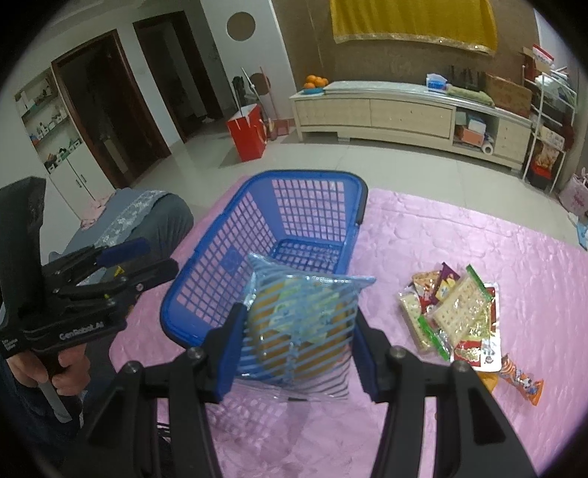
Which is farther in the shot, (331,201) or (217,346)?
(331,201)

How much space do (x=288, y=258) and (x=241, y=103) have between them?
6.597 ft

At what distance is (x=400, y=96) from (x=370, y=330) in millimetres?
1489

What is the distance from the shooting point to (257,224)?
1.173 feet

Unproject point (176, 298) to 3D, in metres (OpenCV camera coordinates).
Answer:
(-0.132, 0.065, 0.225)

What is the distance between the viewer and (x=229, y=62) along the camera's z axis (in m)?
1.590

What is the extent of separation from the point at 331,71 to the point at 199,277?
188.3 centimetres

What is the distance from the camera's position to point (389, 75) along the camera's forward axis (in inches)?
50.05

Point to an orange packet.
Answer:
[522, 380]

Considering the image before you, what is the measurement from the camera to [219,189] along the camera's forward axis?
1.494m

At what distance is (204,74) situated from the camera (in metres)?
2.548

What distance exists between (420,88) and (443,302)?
4.957ft

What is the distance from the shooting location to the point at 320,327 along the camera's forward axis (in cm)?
9.3

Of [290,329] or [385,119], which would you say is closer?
[290,329]

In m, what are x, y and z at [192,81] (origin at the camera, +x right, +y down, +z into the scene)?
(-1.617, -2.548, 2.754)

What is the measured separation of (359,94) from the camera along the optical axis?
47.34 inches

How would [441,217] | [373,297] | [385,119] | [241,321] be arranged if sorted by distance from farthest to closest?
[385,119]
[441,217]
[373,297]
[241,321]

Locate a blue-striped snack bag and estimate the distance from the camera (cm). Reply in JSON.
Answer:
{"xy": [302, 317], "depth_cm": 9.7}

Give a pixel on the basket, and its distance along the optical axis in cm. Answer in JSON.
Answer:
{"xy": [258, 216], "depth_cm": 35.8}

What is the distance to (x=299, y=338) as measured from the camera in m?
0.093
